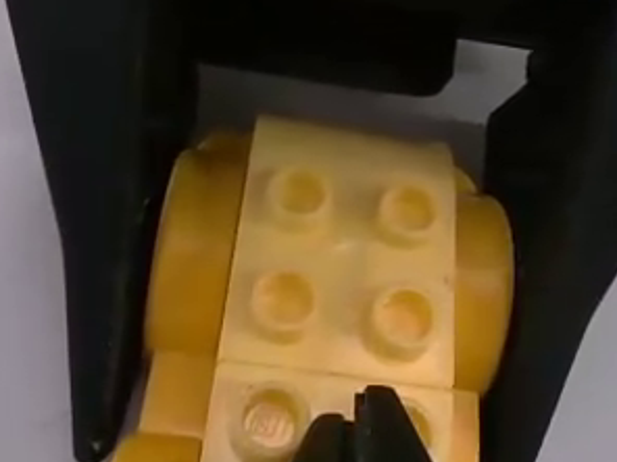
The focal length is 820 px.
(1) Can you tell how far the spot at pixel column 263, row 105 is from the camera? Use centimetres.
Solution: approximately 17 cm
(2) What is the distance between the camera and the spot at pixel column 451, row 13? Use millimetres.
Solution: approximately 116 mm
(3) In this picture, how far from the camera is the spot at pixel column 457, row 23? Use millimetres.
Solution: approximately 122 mm
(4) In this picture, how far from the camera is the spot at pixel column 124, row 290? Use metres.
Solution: approximately 0.12 m
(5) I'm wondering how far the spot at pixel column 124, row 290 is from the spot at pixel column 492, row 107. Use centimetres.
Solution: approximately 10 cm
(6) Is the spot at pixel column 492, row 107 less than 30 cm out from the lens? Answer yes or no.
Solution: yes
